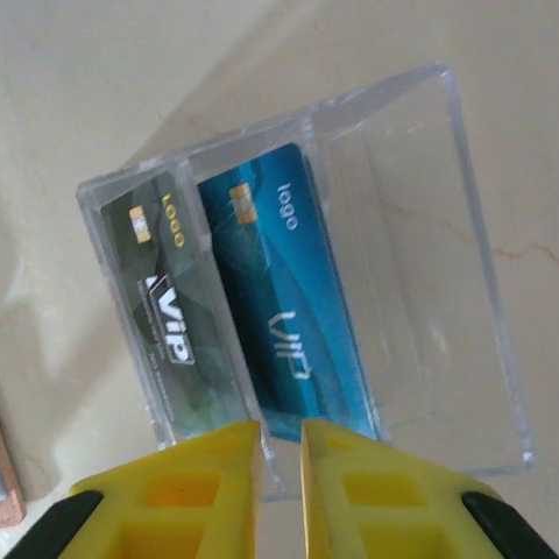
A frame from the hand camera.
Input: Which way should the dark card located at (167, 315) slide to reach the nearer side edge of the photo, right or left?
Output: left
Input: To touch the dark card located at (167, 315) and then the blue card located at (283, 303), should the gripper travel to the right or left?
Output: right
